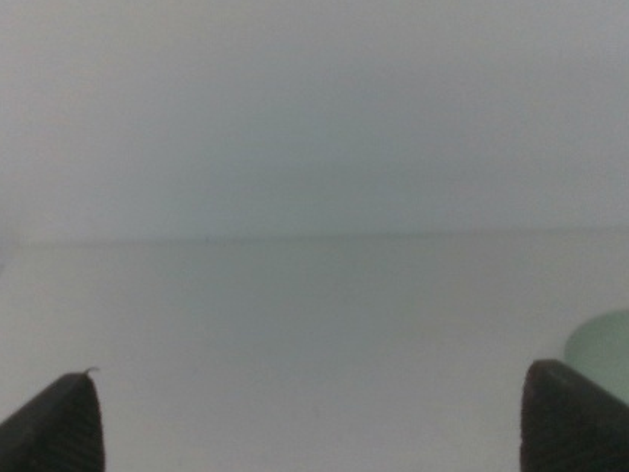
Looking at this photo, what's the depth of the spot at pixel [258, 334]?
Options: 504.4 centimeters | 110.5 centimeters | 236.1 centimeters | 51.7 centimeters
51.7 centimeters
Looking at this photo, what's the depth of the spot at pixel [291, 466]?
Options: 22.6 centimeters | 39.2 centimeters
39.2 centimeters
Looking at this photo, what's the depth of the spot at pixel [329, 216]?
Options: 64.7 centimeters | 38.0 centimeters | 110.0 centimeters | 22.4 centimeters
64.7 centimeters
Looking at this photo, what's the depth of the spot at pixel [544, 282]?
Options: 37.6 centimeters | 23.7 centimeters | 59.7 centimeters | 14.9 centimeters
59.7 centimeters
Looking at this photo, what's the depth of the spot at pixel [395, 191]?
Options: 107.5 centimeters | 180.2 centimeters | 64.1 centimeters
64.1 centimeters
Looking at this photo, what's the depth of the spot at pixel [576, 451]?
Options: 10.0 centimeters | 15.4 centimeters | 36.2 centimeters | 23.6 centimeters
10.0 centimeters
